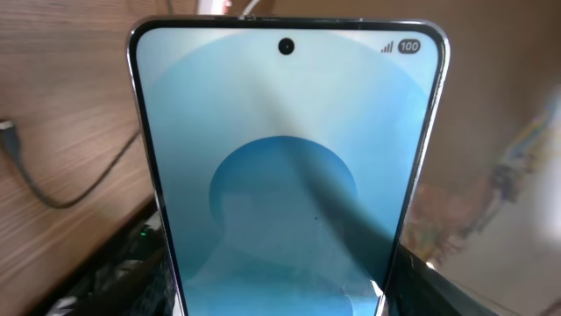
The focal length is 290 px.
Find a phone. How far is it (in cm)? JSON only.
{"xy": [287, 102], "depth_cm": 7.0}
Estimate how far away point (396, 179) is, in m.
0.08
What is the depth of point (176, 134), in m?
0.07
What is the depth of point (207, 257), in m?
0.09
